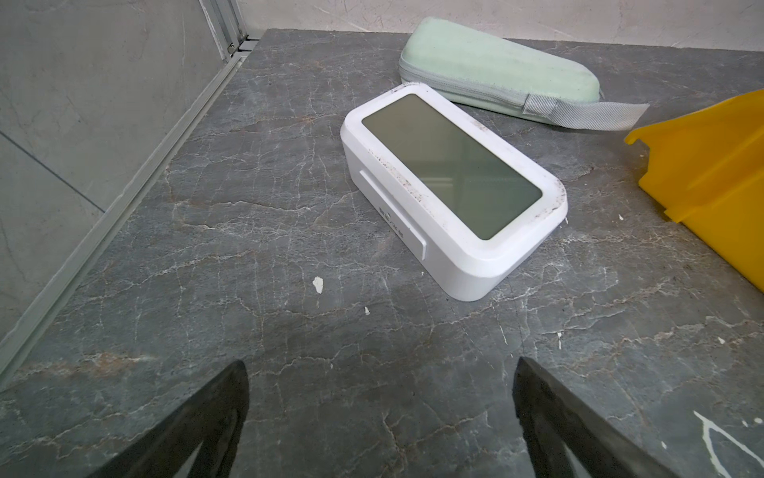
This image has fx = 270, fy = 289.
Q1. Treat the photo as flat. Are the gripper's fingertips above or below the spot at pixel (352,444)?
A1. above

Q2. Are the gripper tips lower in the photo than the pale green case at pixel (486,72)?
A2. yes

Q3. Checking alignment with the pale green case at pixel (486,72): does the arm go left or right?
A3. right

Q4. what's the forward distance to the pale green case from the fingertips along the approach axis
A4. 202 millimetres

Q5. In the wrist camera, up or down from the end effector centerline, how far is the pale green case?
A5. 96 millimetres up

